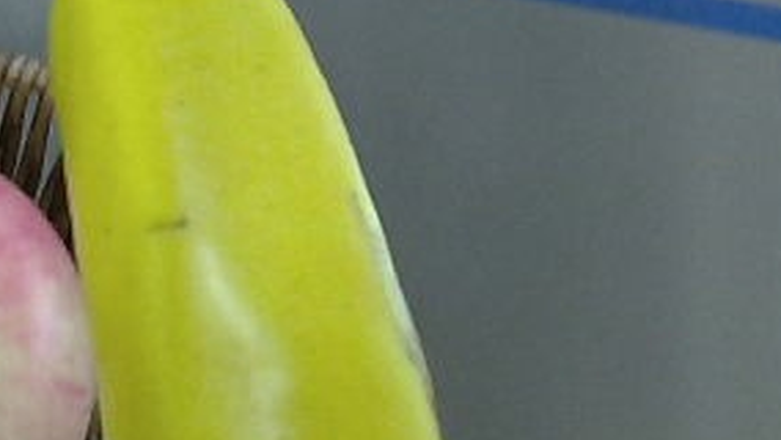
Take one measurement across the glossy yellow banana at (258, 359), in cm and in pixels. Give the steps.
Physical size ≈ 3.8 cm
Opposite edges: (102, 381), (413, 338)
Size in the image = √((413 - 102)² + (381 - 338)²) = 314 px
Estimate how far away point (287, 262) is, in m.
0.146
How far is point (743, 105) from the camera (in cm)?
33.7
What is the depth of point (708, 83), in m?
0.338
